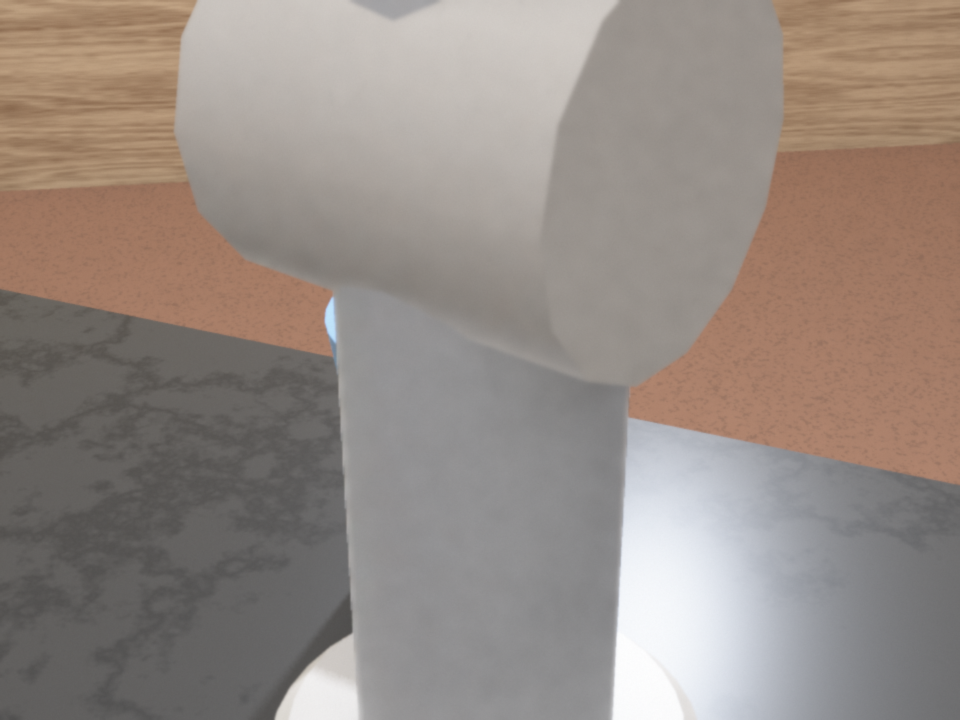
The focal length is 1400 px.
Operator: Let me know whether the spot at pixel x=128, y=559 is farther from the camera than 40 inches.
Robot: No
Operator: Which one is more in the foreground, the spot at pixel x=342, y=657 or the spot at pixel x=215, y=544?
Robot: The spot at pixel x=342, y=657
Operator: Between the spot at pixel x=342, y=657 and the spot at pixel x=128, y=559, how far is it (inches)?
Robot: 4.6 inches
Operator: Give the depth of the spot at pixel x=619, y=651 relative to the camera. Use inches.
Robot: 12.2 inches
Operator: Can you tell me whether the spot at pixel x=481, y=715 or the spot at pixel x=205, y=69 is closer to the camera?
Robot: The spot at pixel x=205, y=69
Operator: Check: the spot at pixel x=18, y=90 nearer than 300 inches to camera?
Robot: Yes
